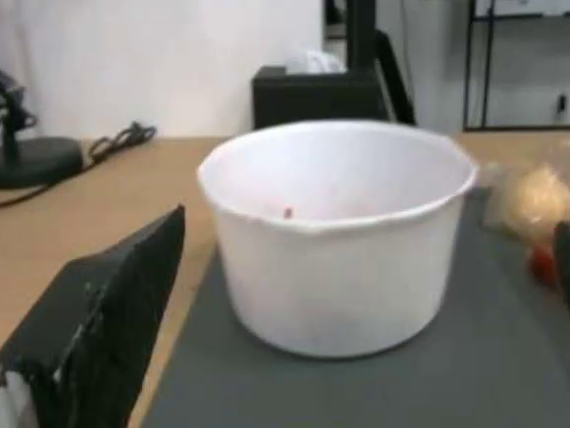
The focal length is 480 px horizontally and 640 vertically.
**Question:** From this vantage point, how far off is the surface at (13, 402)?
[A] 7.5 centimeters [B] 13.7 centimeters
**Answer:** A

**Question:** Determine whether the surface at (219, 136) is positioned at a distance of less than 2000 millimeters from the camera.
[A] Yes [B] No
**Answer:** A

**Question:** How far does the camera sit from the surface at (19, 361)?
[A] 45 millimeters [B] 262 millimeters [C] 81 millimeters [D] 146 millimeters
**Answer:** C

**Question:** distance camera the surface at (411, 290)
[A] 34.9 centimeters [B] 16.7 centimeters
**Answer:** A

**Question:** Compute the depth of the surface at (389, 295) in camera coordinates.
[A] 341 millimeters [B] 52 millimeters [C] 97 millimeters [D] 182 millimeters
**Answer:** A

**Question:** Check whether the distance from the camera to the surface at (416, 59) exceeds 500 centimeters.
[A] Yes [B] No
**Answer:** B

